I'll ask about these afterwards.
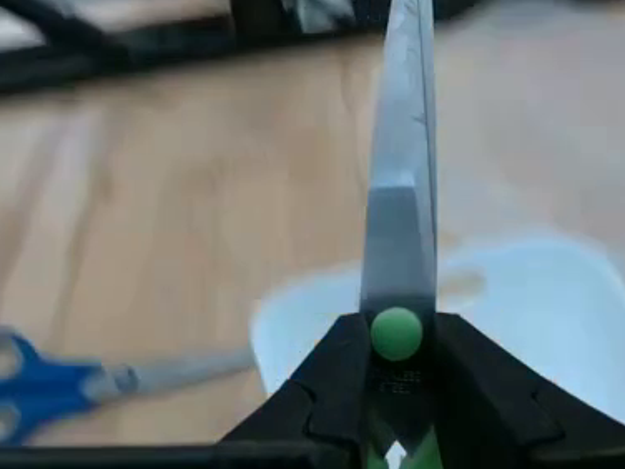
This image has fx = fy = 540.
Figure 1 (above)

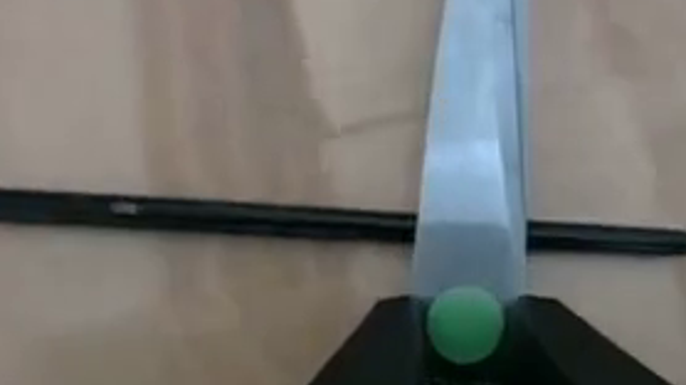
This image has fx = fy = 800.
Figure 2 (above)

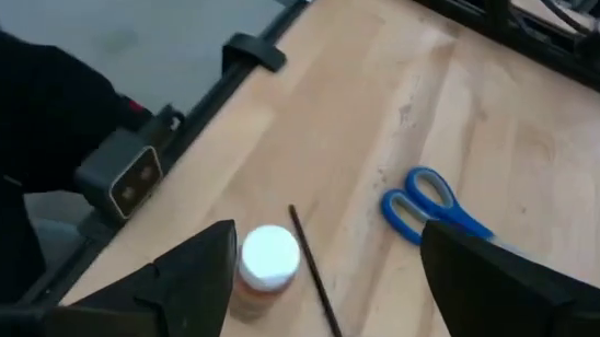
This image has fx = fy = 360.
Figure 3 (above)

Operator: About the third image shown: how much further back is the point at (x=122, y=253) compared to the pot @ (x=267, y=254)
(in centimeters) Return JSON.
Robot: {"value_cm": 8}
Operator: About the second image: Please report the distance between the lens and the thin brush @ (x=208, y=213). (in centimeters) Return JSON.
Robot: {"value_cm": 11}
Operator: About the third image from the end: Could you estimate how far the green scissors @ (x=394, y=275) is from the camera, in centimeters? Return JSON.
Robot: {"value_cm": 10}
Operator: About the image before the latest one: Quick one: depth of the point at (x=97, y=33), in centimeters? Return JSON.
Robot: {"value_cm": 12}
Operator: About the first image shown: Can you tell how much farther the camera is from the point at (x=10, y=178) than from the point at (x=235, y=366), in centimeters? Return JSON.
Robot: {"value_cm": 15}
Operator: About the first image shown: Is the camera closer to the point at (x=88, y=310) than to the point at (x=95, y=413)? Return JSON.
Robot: {"value": false}
